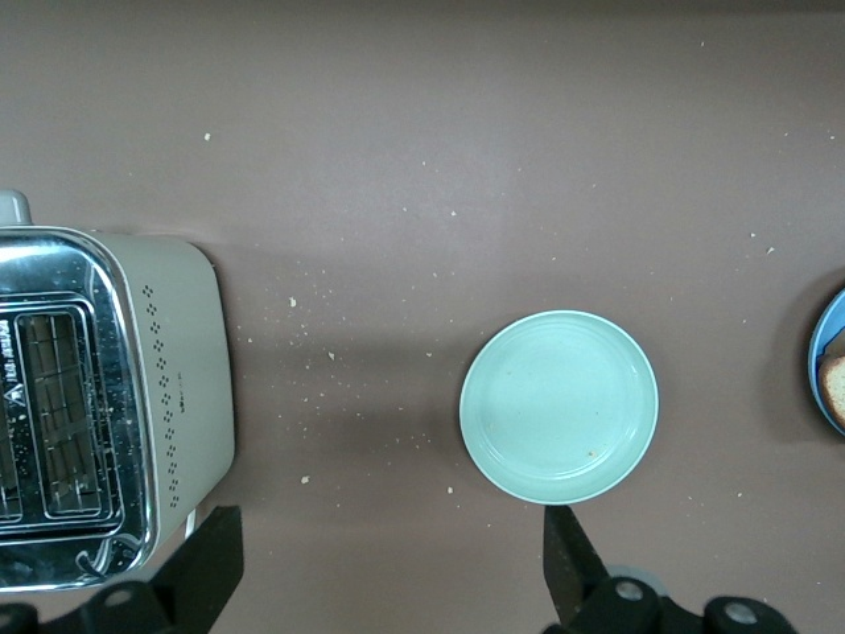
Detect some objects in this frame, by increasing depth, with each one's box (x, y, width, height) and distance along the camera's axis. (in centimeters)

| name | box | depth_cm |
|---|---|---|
| white toaster | [0, 190, 234, 402] | 33.3 |
| blue plate | [459, 310, 200, 195] | 52.5 |

